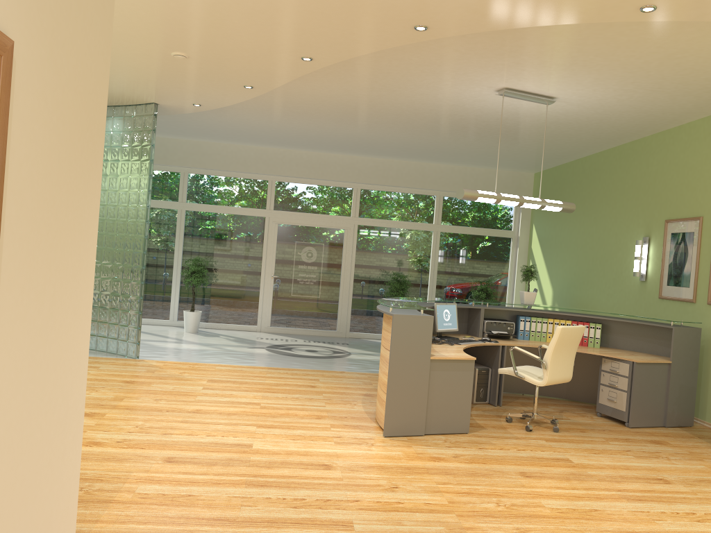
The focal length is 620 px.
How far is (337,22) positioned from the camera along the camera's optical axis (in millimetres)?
4788

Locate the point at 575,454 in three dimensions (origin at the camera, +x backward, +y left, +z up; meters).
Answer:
(-5.28, -1.88, -1.62)

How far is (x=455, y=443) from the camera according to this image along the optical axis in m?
5.33

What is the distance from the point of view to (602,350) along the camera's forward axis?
7.05 m

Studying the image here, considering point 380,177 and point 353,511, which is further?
point 380,177

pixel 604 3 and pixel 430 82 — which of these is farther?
pixel 430 82

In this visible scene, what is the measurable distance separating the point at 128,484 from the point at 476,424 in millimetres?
3416

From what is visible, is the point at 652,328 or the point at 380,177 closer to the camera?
the point at 652,328

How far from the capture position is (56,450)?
2625mm

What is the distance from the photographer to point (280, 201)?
11.8m

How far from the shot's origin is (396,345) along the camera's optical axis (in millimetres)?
5355

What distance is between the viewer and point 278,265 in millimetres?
11813

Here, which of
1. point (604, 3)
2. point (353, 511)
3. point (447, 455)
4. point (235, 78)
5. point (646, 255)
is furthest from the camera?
point (646, 255)

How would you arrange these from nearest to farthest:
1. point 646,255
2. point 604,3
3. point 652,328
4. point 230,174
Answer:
point 604,3
point 652,328
point 646,255
point 230,174

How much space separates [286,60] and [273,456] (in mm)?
3578

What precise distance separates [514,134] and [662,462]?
5088 millimetres

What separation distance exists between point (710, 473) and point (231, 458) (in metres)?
3.87

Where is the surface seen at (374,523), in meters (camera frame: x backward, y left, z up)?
(-3.58, -0.11, -1.50)

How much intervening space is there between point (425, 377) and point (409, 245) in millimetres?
6769

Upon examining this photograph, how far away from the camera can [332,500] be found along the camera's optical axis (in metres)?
3.87

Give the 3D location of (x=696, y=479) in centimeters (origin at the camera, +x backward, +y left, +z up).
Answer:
(-486, -269, -168)

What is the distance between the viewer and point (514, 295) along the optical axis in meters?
12.2

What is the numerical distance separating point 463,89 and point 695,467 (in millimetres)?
4341
